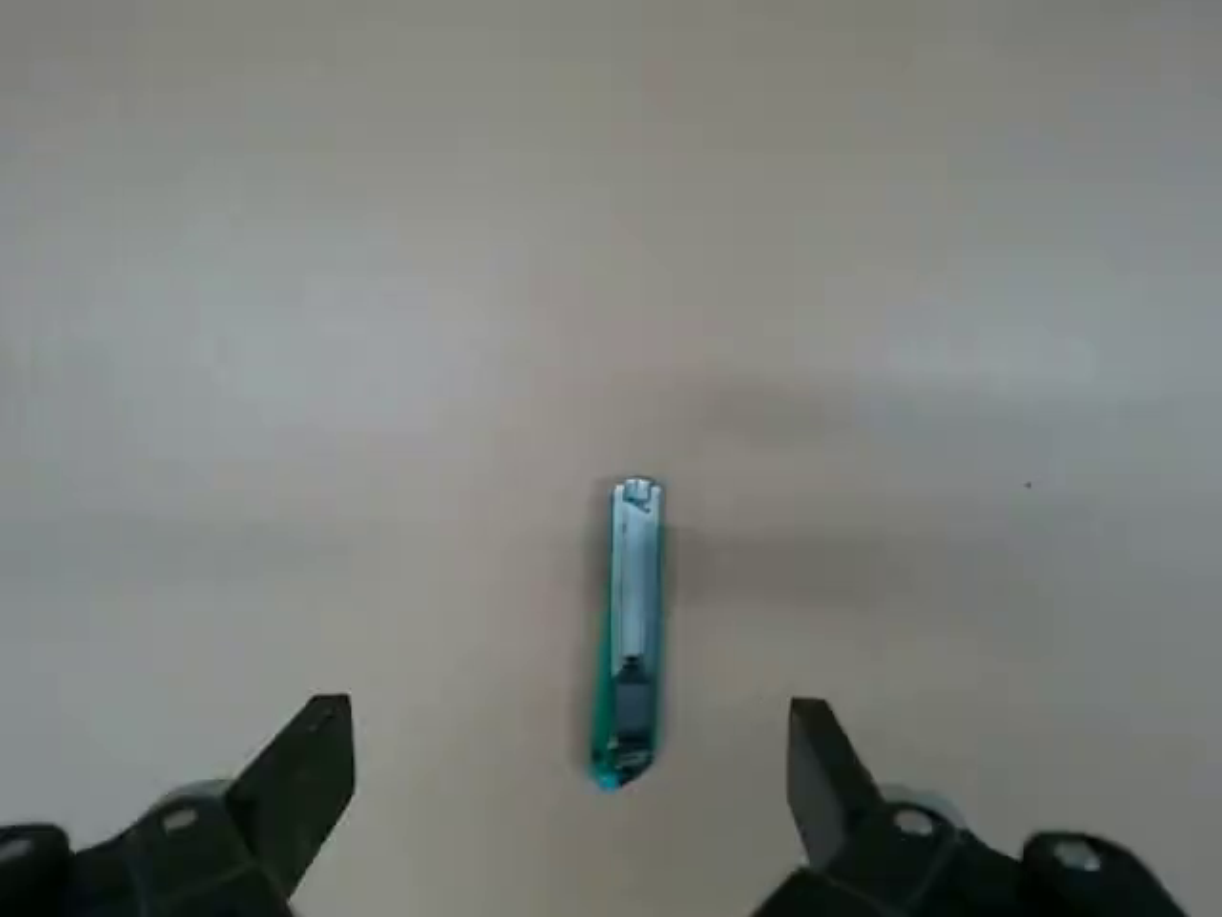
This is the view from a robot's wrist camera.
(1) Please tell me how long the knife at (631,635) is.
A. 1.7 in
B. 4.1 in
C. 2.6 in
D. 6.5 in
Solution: D
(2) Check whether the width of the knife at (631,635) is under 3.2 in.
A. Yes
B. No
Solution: A
